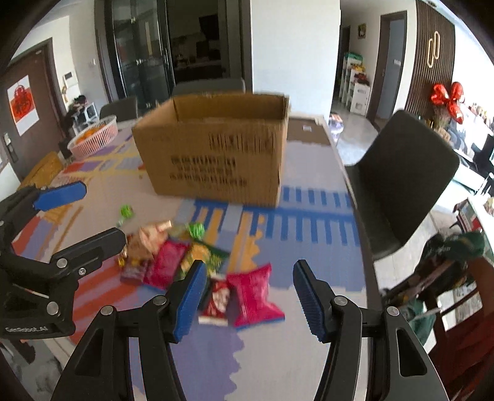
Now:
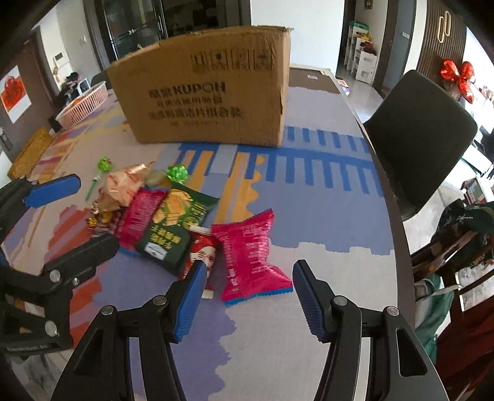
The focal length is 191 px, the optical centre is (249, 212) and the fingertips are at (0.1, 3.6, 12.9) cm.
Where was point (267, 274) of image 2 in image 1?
[268, 309]
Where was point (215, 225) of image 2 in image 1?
[229, 273]
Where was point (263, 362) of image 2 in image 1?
[264, 369]
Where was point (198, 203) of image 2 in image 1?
[215, 256]
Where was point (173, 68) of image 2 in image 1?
[192, 142]
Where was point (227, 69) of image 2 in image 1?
[237, 150]
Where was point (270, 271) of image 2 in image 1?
[269, 307]
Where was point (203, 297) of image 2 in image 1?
[220, 324]
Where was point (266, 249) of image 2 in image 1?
[266, 291]
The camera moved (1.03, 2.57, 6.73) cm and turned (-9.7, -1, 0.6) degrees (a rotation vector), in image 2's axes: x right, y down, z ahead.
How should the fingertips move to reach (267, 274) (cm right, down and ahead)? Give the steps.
Same point in image 1: (268, 309)
Lens distortion: too large to triangulate
Depth by eye ≈ 13.7 cm
Right of the camera ≈ 1.3 cm
Down from the camera ≈ 4.7 cm
Offset = (right, down, depth) - fingertips = (1.3, 4.7, 13.7) - (0.1, 3.6, 12.9) = (1.2, 1.1, 0.8) cm
Between the fingers? maybe
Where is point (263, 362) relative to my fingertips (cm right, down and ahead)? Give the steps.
Same point in image 1: (264, 369)
Lens distortion: too large to triangulate
Depth by eye ≈ 11.9 cm
Right of the camera ≈ 1.1 cm
Down from the camera ≈ 12.2 cm
Offset = (right, down, depth) - fingertips = (1.1, 12.2, 11.9) - (0.1, 3.6, 12.9) = (1.0, 8.6, -1.0) cm
Between the fingers? no
